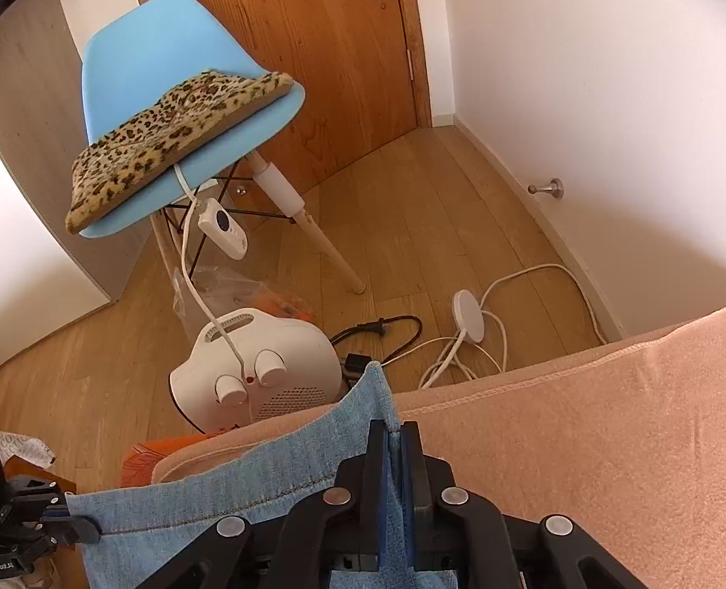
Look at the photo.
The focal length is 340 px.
Query: Do you think the spot at pixel (522, 378) or the spot at pixel (417, 540) is closer to the camera?
Result: spot at pixel (417, 540)
Query: Which is farther away in this picture, the white fan heater at (256, 370) or the peach towel at (632, 441)?
Result: white fan heater
Query: What's the distance from my viewpoint to the spot at pixel (462, 163)? Report lengths in meters. Roughly is fine.
Result: 1.02
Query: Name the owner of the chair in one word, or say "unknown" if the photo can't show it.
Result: Unknown
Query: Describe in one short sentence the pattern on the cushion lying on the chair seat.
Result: The cushion has a leopard-like pattern of dark spots on a tan background.
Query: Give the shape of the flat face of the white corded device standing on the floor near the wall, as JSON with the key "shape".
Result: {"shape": "round"}
